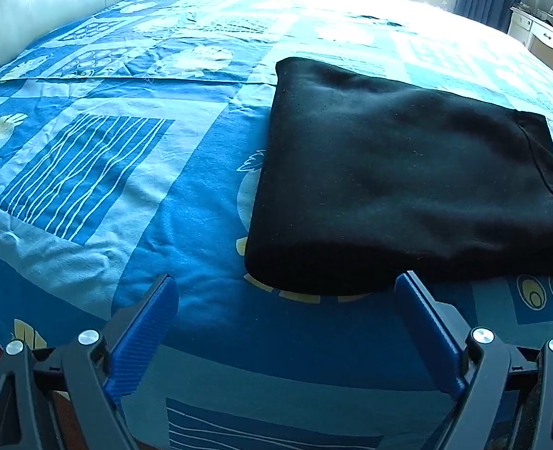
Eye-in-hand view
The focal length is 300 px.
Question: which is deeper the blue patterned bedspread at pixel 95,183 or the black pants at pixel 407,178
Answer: blue patterned bedspread

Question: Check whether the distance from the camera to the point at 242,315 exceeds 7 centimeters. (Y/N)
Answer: Y

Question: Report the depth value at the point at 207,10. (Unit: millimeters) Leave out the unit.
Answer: 611

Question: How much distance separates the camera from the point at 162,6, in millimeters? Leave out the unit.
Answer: 677

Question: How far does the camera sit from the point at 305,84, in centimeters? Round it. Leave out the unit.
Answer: 23

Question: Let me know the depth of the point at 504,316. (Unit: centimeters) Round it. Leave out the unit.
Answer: 15

